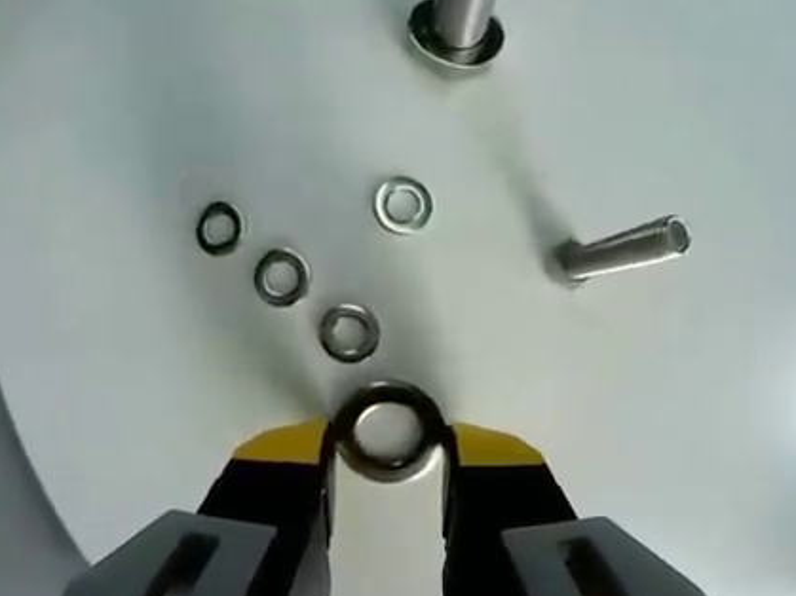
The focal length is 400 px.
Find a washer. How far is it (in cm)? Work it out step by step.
Position in the image: (424, 205)
Edge pixels: (375, 205), (432, 205)
Apparent size = 432 - 375 = 57 px
Real size ~ 2.0 cm
Distance = focal length * real size / apparent size = 400 * 2.0 / 57 = 14.0 cm
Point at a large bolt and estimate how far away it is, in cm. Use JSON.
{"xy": [454, 25], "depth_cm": 11.8}
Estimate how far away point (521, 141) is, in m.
0.140
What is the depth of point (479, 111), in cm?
14.2
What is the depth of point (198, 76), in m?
0.149
